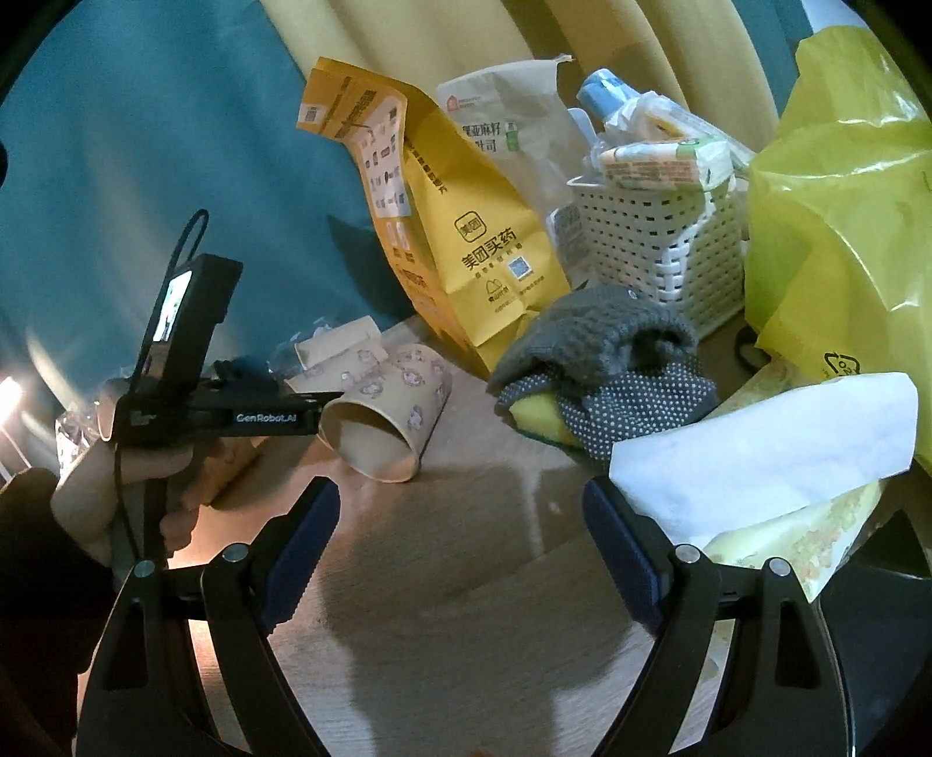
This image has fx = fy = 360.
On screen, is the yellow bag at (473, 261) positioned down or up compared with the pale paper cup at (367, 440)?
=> up
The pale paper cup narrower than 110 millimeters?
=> yes
